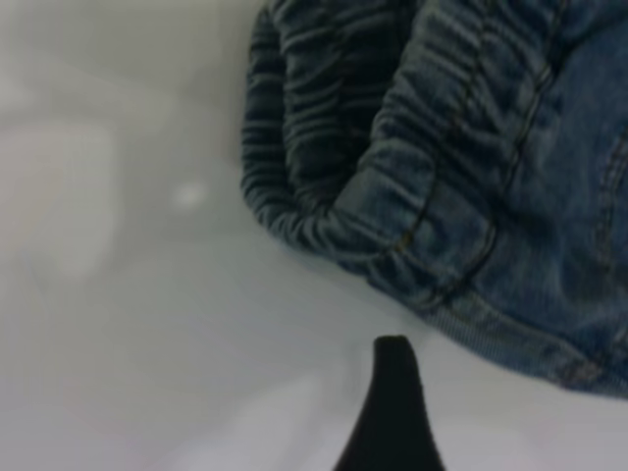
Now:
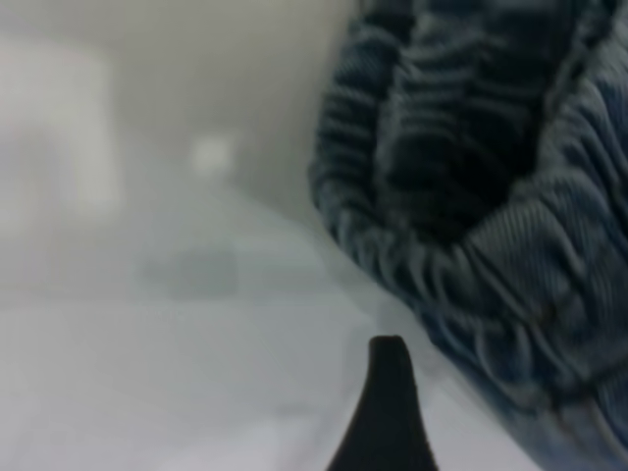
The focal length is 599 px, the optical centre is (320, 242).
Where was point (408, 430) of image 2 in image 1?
on the gripper
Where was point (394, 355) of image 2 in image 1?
on the gripper
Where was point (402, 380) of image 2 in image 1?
on the gripper
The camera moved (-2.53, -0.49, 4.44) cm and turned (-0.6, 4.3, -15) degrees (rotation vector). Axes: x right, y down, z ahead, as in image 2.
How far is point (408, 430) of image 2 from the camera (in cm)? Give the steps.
In image 1: it moves with the camera, so can't triangulate
Depth by eye ≈ 9.1 cm
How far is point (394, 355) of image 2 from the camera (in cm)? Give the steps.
In image 1: it moves with the camera, so can't triangulate
Depth by eye ≈ 11.6 cm
